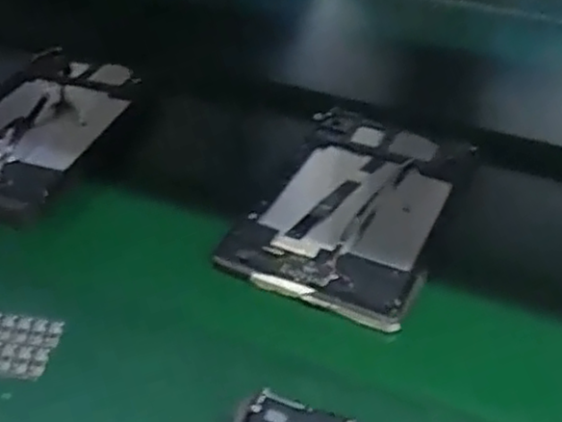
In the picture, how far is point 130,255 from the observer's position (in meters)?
0.578

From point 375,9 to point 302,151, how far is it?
38.3cm

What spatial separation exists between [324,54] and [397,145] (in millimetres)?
290

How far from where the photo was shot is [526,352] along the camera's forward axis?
0.489m

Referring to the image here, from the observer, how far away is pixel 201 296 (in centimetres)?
54.9

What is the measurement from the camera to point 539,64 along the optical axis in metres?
0.918

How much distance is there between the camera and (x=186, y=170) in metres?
0.723

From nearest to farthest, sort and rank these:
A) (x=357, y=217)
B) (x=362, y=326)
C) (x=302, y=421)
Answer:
(x=302, y=421)
(x=362, y=326)
(x=357, y=217)

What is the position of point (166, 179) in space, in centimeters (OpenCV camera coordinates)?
(-11.7, -3.2, 71.5)

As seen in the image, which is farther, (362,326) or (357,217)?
(357,217)

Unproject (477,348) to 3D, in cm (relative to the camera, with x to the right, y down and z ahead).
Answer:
(13.7, 9.6, 49.3)

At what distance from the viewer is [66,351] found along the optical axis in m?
0.490

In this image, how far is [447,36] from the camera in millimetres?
916

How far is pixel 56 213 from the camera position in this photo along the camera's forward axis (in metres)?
0.591

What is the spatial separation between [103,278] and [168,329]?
7.8 centimetres

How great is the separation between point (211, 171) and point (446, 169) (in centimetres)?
23.4

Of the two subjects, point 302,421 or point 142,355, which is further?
point 142,355

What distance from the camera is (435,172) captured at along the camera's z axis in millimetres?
634

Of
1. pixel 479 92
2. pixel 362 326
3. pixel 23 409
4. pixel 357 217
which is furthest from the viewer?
pixel 479 92

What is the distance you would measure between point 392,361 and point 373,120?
0.288m

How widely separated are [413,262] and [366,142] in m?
0.171

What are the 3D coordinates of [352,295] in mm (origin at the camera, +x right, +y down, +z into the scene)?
(53, 62, 517)

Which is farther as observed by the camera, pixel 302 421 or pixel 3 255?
pixel 3 255
